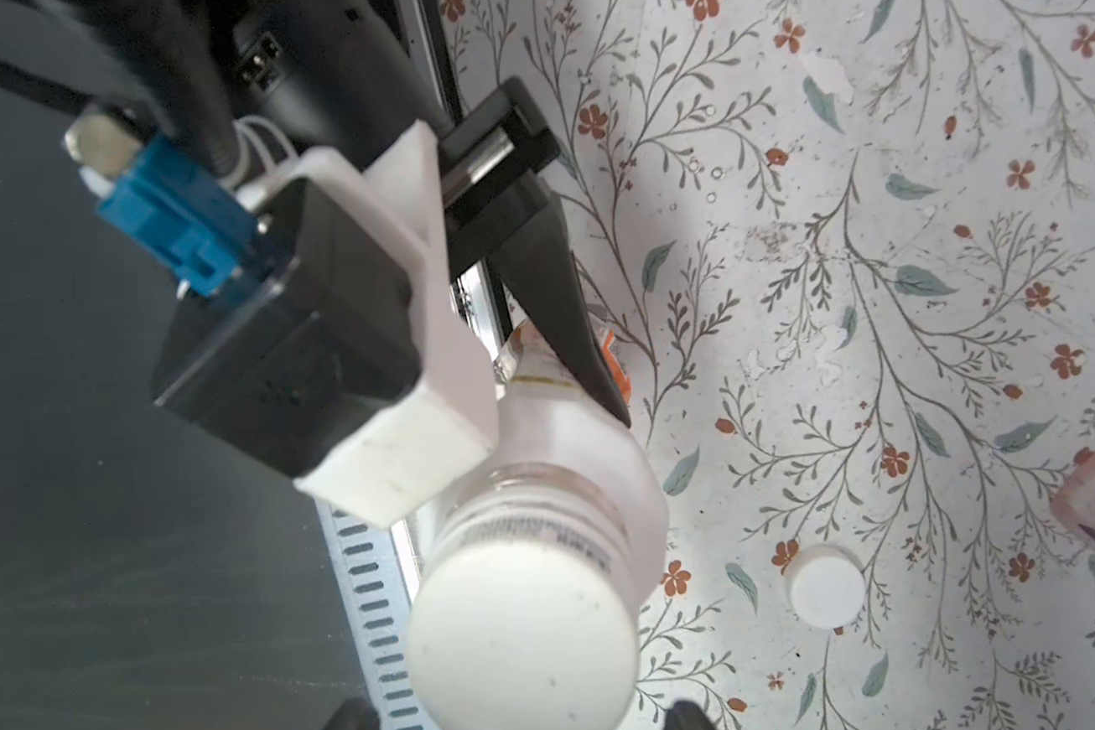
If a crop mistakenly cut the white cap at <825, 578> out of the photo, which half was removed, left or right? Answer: Right.
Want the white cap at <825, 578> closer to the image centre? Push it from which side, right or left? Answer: Right.
